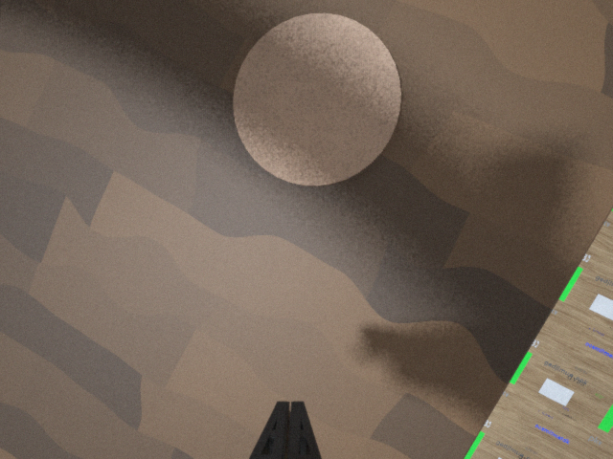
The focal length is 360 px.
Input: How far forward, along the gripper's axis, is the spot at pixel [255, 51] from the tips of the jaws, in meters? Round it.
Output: about 0.11 m
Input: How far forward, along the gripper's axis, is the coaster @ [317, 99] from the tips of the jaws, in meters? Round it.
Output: about 0.10 m
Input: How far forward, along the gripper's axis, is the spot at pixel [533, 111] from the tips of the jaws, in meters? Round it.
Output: about 0.09 m
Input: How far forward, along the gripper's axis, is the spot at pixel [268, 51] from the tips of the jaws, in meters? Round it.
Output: about 0.11 m
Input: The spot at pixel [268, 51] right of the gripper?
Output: no
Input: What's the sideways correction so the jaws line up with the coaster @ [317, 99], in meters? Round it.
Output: right by 0.01 m
